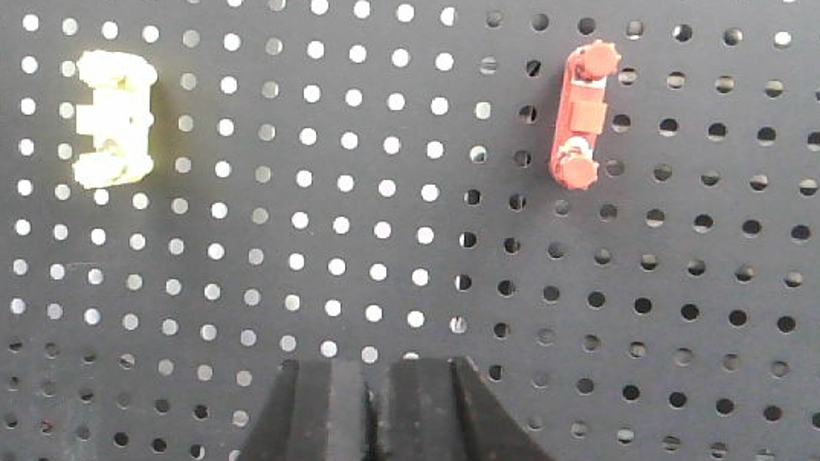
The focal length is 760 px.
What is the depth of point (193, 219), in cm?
29.6
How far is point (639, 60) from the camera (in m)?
0.274
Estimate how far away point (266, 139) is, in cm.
28.9
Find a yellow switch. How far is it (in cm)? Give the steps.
Location: (116, 116)
Opposite edges: (112, 185), (118, 52)
Size in pixels = √((118 - 112)² + (185 - 52)²) = 133 px
Physical size ≈ 4.9 cm
Distance = focal length · physical size / size in pixels = 760 · 4.9 / 133 = 28.0 cm
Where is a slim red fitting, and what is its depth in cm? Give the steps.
Location: (582, 113)
Opposite edges: (569, 188), (596, 41)
Size in pixels = √((596 - 569)² + (188 - 41)²) = 149 px
Physical size ≈ 4.9 cm
Distance = focal length · physical size / size in pixels = 760 · 4.9 / 149 = 25.0 cm
